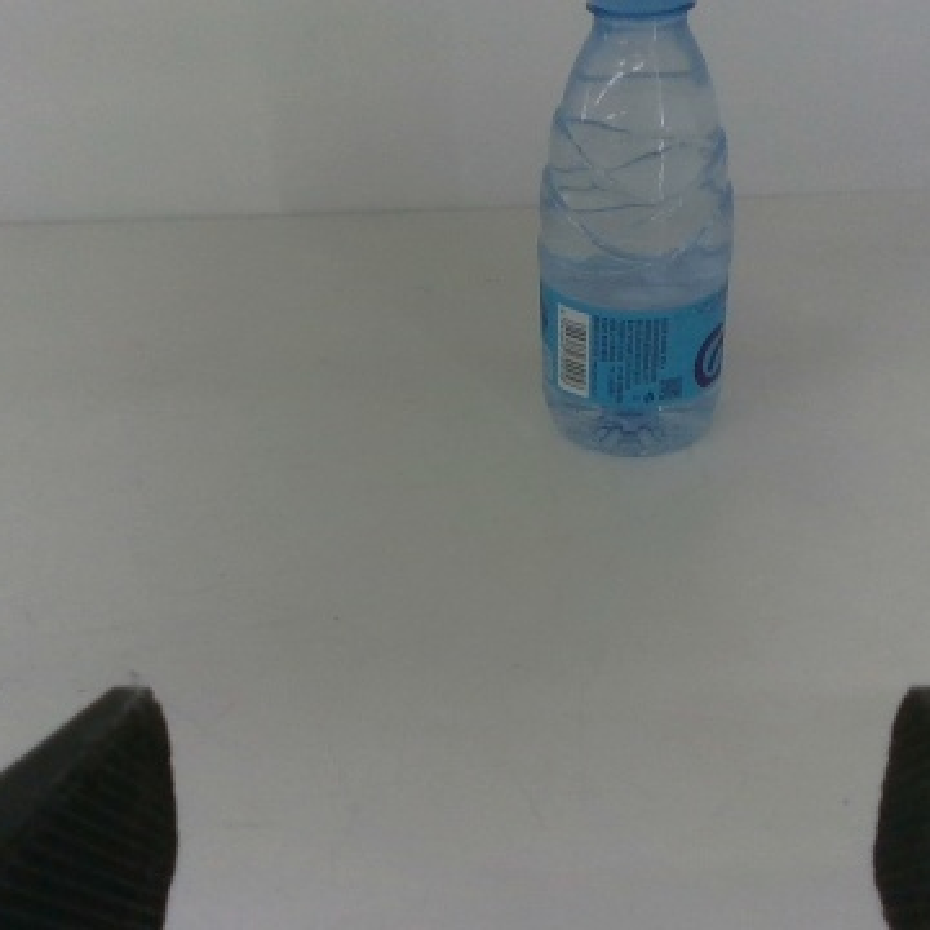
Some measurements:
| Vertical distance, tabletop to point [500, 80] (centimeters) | 6.3 |
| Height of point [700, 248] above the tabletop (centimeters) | 8.3 |
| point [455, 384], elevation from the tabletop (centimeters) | 0.0 |
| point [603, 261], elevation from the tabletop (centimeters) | 8.0 |
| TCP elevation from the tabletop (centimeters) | 15.4 |
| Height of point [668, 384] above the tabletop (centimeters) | 3.5 |
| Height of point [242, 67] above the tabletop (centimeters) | 7.3 |
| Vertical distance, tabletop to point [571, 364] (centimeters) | 4.1 |
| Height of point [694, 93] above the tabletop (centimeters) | 13.0 |
